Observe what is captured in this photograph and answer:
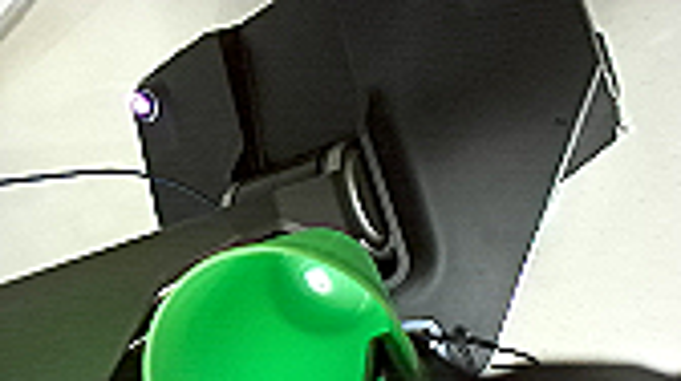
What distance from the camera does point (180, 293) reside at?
0.434 feet

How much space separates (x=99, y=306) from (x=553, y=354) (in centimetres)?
74.4

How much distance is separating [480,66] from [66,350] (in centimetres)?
39.3

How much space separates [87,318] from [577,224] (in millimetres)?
685

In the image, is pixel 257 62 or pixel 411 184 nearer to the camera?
pixel 411 184

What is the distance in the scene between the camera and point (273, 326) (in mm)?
177

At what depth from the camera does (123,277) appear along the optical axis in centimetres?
18.3

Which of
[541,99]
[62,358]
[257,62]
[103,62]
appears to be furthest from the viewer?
[103,62]

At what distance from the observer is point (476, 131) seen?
0.380 metres

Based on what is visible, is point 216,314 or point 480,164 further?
point 480,164

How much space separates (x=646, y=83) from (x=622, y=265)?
0.291 meters

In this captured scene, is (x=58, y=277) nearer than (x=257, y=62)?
Yes

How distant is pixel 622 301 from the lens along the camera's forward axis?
61.0cm

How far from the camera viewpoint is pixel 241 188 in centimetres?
43.9

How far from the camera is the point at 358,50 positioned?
1.403ft

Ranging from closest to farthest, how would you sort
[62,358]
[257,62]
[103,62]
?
[62,358], [257,62], [103,62]

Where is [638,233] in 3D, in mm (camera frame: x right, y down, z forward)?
(479, 69, 586)

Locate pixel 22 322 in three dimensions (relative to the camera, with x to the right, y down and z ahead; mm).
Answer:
(-128, 53, 147)

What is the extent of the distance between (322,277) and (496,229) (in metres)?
0.253

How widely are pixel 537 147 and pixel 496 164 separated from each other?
0.040 metres

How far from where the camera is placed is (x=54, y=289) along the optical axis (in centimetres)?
16.4

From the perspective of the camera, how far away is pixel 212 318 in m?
0.153

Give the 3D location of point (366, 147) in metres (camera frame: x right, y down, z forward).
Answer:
(0.029, -0.045, 0.385)
